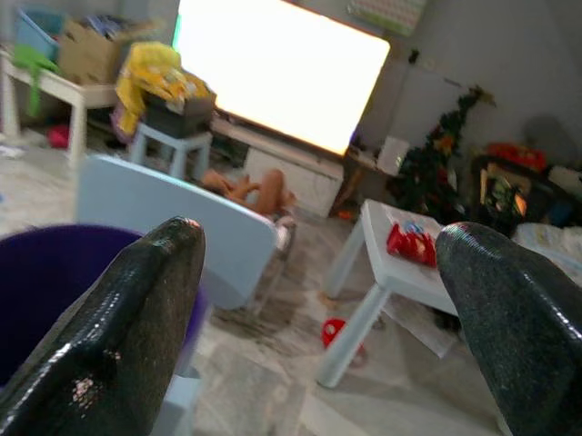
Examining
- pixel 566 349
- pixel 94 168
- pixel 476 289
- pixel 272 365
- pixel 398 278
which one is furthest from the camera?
pixel 272 365

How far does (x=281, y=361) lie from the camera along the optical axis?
3.892 feet

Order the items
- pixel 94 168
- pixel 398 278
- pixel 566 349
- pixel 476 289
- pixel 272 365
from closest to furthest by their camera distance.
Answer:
pixel 566 349 → pixel 476 289 → pixel 94 168 → pixel 398 278 → pixel 272 365

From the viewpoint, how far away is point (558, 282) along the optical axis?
6.7 centimetres

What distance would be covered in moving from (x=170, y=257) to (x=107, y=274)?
0.041ft

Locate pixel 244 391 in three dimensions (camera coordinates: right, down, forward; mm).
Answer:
(-125, 511, 1051)

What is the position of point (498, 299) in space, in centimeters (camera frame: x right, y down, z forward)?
(4.3, 1.8, 7.5)

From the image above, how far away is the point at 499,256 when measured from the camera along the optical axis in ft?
0.252

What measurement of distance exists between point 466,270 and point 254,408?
1.076 m

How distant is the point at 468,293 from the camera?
86 millimetres

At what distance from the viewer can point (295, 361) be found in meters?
1.201

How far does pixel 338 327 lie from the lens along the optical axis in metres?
1.314

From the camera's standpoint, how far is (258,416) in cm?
99.8

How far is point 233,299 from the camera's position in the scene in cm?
66.5

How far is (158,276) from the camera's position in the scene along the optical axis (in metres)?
0.069

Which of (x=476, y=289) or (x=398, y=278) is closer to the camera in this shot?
(x=476, y=289)

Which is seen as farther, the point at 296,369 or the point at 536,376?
the point at 296,369

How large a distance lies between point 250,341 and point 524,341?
1225mm

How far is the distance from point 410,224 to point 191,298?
110.3 cm

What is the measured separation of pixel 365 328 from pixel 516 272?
103.1cm

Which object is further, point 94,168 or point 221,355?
point 221,355

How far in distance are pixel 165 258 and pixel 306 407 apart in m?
1.146

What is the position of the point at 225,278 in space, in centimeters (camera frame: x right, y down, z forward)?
(-11.1, 11.8, 66.0)
